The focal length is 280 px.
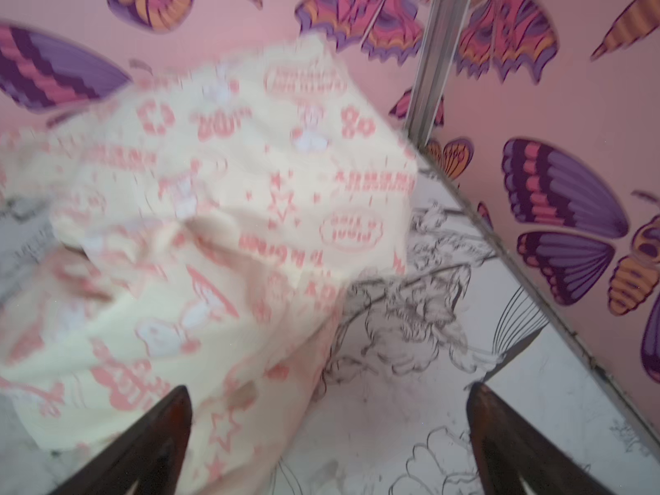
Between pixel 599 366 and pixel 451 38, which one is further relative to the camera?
pixel 451 38

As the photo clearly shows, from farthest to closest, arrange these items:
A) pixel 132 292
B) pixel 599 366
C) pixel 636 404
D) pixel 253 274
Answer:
pixel 599 366 → pixel 636 404 → pixel 253 274 → pixel 132 292

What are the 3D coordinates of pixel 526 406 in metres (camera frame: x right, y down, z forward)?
(0.146, 0.110, 0.208)

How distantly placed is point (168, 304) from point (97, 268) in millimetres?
54

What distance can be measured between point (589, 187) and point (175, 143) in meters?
0.37

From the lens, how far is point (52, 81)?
33.5 cm

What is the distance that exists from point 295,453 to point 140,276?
0.15 m

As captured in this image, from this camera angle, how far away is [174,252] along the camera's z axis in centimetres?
16.0

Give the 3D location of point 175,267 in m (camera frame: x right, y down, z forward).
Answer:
(-0.088, 0.010, 0.157)

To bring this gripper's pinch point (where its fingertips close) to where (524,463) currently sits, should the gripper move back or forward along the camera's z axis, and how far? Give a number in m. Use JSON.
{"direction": "back", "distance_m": 0.026}

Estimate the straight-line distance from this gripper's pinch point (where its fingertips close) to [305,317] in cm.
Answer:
10.3

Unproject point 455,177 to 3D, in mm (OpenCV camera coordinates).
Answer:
(192, -100, 426)

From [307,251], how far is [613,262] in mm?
268

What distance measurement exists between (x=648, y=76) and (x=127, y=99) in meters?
0.42

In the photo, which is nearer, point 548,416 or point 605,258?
point 548,416

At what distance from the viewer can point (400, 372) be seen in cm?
22.3

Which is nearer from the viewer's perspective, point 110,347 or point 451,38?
point 110,347

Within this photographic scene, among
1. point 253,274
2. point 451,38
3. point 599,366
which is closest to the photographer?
point 253,274

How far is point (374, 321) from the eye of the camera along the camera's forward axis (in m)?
0.25

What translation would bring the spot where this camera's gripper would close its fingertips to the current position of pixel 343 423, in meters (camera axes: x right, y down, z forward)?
(0.009, 0.068, 0.104)

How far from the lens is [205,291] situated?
160 millimetres

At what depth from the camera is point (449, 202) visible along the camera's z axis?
34.7cm

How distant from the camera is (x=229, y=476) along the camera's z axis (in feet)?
0.52

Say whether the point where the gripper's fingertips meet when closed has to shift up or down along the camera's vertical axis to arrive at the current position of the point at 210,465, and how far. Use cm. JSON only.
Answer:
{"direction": "down", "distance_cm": 6.8}

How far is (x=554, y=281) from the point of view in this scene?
0.30 metres

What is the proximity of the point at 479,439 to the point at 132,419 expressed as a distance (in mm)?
189

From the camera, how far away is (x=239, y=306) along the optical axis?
0.554 feet
